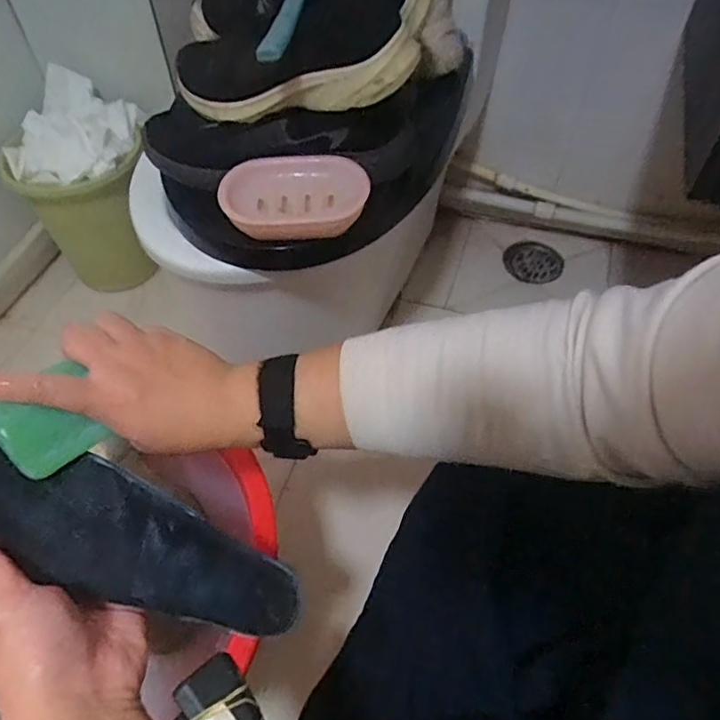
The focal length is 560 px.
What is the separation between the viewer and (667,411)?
27.9cm

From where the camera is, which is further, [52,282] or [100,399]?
[52,282]

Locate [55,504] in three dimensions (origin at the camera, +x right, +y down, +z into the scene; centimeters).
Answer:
(-18.6, 8.8, 33.0)

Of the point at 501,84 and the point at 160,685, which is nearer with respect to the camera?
the point at 160,685

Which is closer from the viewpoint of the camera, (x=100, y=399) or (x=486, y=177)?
(x=100, y=399)

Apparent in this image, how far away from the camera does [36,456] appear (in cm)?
33.2

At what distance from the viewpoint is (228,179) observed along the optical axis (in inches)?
21.93

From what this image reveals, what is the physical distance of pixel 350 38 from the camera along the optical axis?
0.552 meters

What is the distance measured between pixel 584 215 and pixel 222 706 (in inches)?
44.98

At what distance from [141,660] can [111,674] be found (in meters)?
0.019

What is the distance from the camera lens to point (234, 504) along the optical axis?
1.715 ft

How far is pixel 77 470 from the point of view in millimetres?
342

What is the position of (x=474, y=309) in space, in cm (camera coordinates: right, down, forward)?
(23.2, -10.2, 114.8)

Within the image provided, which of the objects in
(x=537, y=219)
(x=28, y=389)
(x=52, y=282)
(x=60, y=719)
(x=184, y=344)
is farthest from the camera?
(x=537, y=219)

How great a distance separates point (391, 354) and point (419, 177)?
1.212 ft

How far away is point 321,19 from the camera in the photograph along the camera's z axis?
543mm

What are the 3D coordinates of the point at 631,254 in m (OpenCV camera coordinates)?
(0.556, -0.216, 1.169)

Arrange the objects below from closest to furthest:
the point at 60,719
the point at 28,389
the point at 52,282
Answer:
1. the point at 60,719
2. the point at 28,389
3. the point at 52,282

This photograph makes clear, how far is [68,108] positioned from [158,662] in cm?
97.6

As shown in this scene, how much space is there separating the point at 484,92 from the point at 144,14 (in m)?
0.609

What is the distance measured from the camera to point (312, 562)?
80.3 centimetres

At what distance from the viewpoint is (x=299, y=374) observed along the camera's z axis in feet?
1.151

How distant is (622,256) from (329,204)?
834 millimetres
